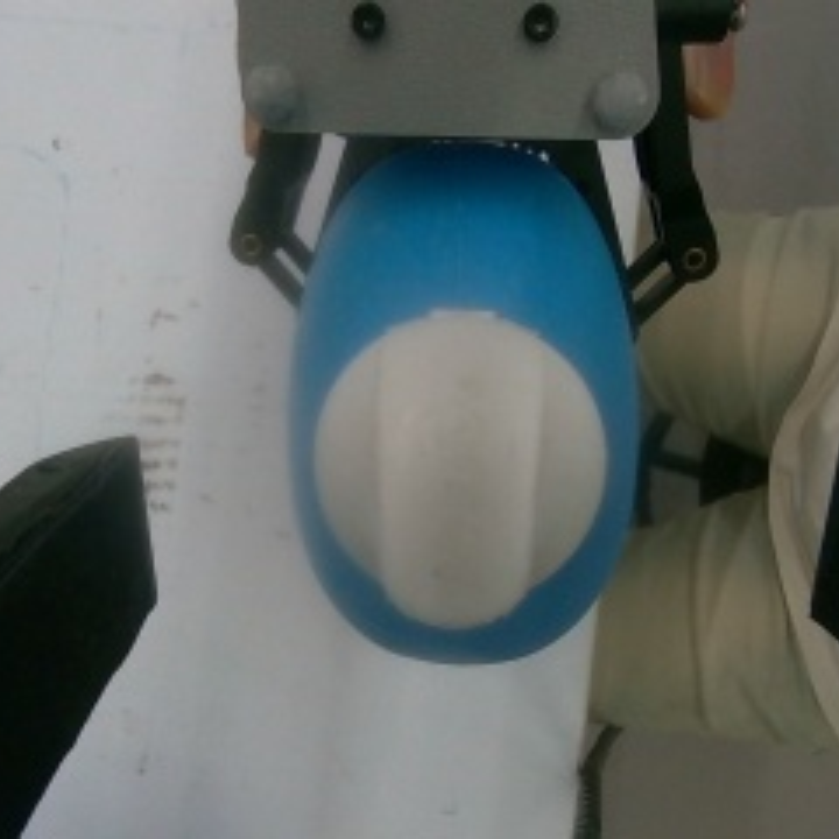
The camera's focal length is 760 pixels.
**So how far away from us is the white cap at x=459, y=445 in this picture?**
8.7 cm, roughly.

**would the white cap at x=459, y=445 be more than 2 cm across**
Yep

